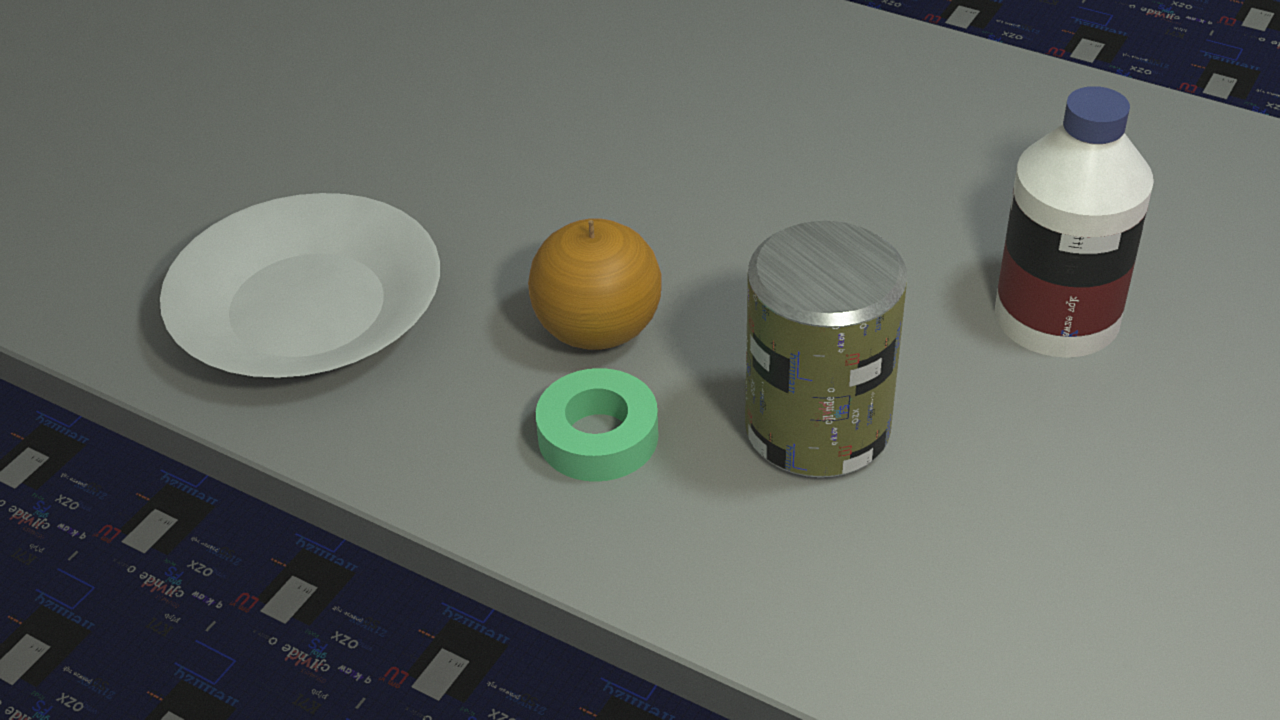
**Question:** The bottle near x=1074, y=230 is less than 300 mm from camera, true? Reply YES or NO.
**Answer:** NO

**Question:** distance from camera to the can near x=823, y=347?
**Answer:** 757 mm

**Question:** does the plate near x=300, y=285 sit closer to the lens than the spot at x=951, y=651 does
Reply YES or NO.
**Answer:** NO

**Question:** Which one is deeper in the image, the spot at x=324, y=194 or the spot at x=804, y=313?
**Answer:** The spot at x=324, y=194

**Question:** need distance the can near x=823, y=347 to the bottle near x=1074, y=230
**Answer:** 157 mm

**Question:** Can you measure the plate near x=300, y=285 to the spot at x=644, y=175?
**Answer:** 218 mm

**Question:** How far away from the viewer does the spot at x=644, y=175 sit?
**Answer:** 1004 mm

**Question:** please estimate depth for the spot at x=770, y=360
**Answer:** 779 mm

